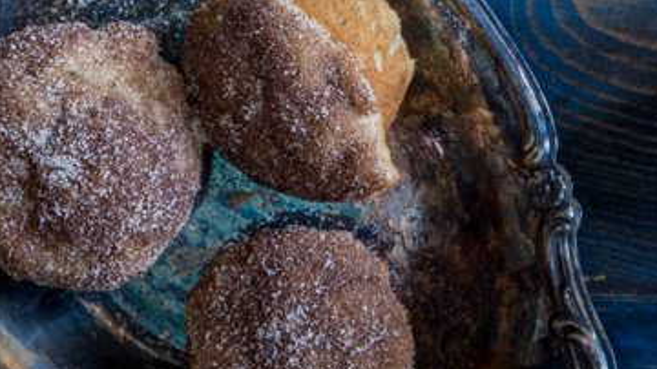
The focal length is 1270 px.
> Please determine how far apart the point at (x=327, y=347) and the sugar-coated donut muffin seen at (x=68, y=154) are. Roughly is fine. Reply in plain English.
8 centimeters
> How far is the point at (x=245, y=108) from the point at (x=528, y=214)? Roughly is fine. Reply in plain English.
Roughly 8 centimeters.
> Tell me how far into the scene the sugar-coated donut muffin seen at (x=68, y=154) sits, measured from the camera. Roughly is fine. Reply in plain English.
Its depth is about 31 centimeters.
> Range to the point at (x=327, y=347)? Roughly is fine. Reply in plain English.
31 centimeters from the camera.
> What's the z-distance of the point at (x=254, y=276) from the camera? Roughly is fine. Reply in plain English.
32 centimeters.
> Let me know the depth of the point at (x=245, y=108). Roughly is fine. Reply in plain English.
31 centimeters, roughly.
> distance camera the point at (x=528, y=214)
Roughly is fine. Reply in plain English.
32 centimeters from the camera.
